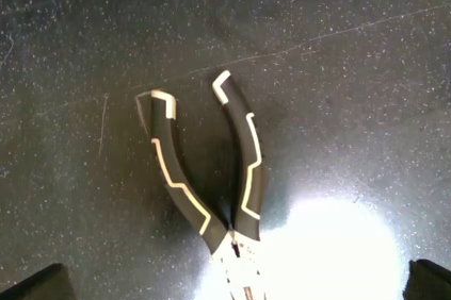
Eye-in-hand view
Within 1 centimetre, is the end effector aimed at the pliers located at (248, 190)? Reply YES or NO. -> NO
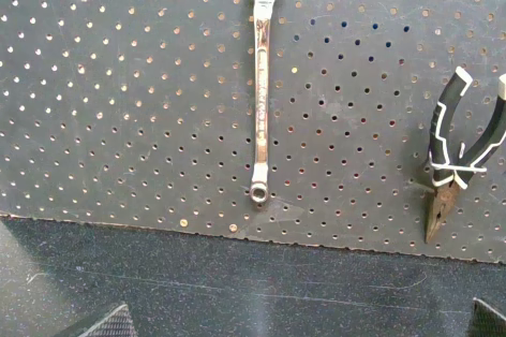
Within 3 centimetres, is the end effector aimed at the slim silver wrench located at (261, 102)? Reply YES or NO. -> NO
